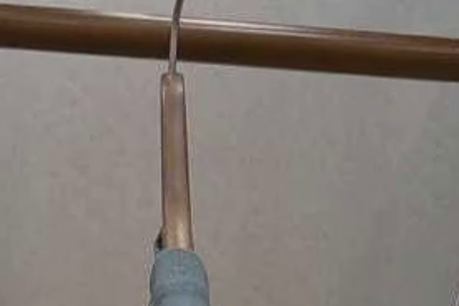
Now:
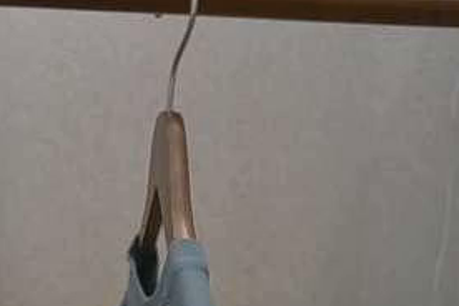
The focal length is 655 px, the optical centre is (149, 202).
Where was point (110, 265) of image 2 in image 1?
[117, 304]
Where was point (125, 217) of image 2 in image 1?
[134, 254]
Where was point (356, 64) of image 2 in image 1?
[372, 105]
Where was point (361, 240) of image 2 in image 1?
[374, 285]
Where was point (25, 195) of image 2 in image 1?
[33, 228]
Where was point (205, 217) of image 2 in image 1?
[214, 256]
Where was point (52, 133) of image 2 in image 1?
[62, 167]
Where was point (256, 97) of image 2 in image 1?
[270, 136]
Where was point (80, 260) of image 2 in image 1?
[86, 296]
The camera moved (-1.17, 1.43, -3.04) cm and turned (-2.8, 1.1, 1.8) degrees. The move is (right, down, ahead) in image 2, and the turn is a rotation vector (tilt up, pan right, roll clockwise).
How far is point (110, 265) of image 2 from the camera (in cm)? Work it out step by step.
Same point in image 1: (117, 304)
Lens distortion: small
Corrected for the turn = (117, 304) rotated by (2.8, -1.1, -1.8) degrees = (107, 273)
Parallax in y = 273 - 265 = 8 px, too small to triangulate
Estimated depth ≈ 213.9 cm
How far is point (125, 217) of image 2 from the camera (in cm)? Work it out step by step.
Same point in image 1: (134, 254)
Lens distortion: small
Corrected for the turn = (134, 254) rotated by (2.8, -1.1, -1.8) degrees = (123, 223)
Parallax in y = 223 - 217 = 6 px, too small to triangulate
Estimated depth ≈ 212.8 cm
